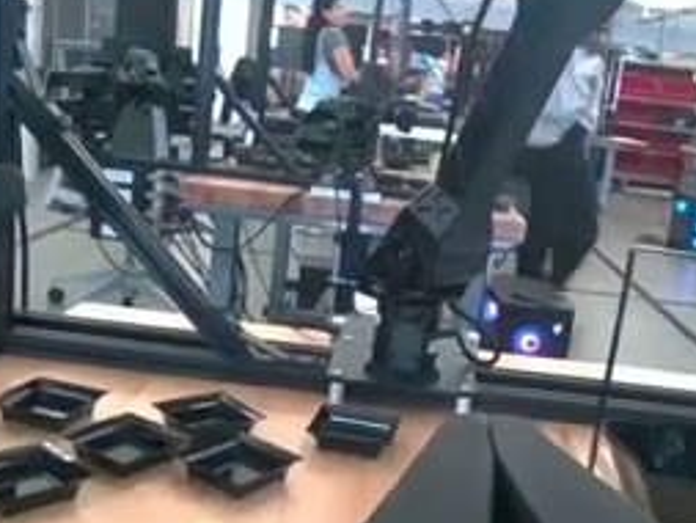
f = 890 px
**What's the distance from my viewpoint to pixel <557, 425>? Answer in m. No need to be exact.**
About 0.71 m.

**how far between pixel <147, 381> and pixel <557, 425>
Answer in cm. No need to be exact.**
About 33 cm.

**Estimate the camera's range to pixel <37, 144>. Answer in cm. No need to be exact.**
About 73 cm.

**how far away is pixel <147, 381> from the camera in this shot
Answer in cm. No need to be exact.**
About 71 cm.

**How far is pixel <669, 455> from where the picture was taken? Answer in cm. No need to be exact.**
About 56 cm.

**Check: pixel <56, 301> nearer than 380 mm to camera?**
No.

